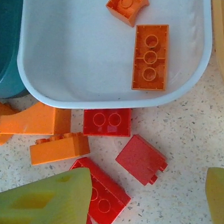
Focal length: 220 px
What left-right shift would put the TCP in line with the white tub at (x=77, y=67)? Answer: Left by 3.0 in.
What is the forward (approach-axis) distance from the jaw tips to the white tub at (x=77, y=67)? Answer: About 6.5 in.
